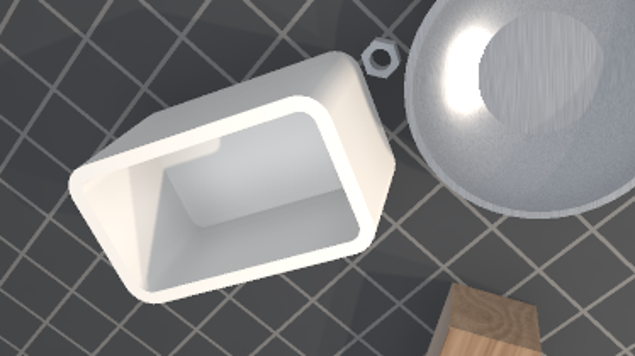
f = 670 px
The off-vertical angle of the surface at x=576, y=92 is 90°.
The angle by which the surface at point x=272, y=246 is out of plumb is 0°.
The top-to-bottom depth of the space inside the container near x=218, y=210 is 7.9 cm.
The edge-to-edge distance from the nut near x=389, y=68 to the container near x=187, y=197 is 0.5 cm.
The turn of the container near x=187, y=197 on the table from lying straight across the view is 23°.
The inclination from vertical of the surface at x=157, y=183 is 0°.
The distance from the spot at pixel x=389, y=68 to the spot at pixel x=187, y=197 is 16.1 cm.
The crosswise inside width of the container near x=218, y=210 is 7.2 cm.
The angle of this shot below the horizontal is 63°.
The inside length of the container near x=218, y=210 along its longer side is 13.6 cm.
